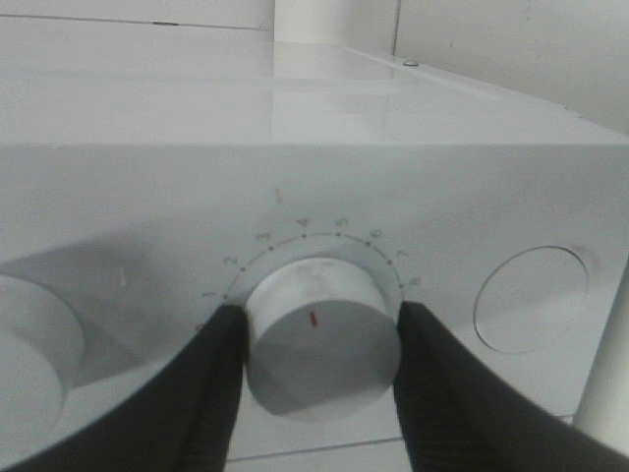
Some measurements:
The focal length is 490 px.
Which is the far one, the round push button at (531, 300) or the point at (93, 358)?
The round push button at (531, 300).
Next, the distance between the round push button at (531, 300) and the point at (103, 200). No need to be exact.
11 cm.
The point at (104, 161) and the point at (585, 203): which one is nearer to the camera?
The point at (104, 161).
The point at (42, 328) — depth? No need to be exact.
10 cm.
